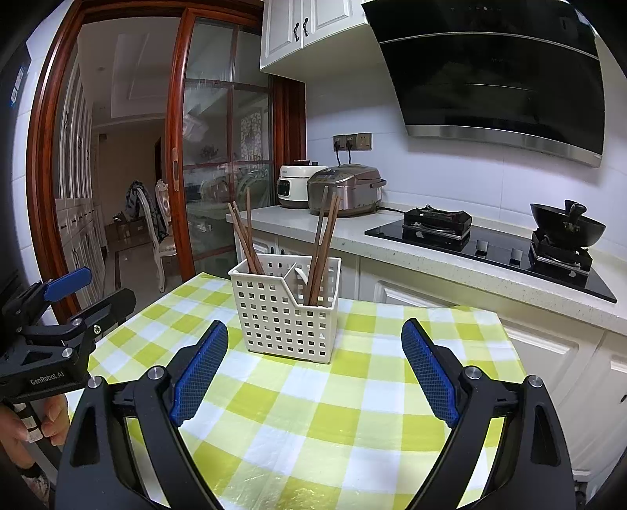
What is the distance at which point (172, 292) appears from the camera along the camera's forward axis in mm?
570

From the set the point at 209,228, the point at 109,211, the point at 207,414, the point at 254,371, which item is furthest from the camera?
the point at 109,211

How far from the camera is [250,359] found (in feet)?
1.18

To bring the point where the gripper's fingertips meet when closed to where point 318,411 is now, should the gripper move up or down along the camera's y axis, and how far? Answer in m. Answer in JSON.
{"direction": "down", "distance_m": 0.158}

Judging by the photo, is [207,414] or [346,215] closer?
[207,414]

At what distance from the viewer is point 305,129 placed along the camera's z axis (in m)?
1.42

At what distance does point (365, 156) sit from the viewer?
1194 mm

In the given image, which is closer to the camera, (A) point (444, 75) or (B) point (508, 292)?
(B) point (508, 292)

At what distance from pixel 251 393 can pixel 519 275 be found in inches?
22.55

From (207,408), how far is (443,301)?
546mm

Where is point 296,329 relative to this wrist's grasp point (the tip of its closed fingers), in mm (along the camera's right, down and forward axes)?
(-28, 63, 207)

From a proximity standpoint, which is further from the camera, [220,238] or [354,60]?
[220,238]

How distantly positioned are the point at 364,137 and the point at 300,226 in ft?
2.31

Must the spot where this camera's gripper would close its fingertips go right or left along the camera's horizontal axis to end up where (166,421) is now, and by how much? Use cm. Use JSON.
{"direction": "left", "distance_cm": 4.8}

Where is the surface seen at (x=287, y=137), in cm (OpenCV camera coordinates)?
(-18.3, -79.8, 143.8)

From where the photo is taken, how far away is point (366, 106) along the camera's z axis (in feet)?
3.56

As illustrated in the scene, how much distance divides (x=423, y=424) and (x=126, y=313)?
1.080 feet

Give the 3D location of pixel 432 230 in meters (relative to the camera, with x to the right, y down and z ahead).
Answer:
(0.374, -0.092, 0.705)

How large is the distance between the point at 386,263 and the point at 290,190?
72.0cm

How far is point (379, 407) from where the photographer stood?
0.27 metres

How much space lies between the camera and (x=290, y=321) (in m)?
0.33

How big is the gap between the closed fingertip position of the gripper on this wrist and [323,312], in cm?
19.3

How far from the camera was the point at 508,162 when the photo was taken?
0.70m

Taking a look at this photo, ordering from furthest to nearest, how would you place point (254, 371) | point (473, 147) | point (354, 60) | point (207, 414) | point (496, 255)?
1. point (354, 60)
2. point (473, 147)
3. point (496, 255)
4. point (254, 371)
5. point (207, 414)

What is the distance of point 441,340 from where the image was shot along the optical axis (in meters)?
0.38

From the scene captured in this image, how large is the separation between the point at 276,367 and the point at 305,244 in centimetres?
53.6

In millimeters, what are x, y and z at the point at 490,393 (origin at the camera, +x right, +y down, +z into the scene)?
(64, 49, 61)
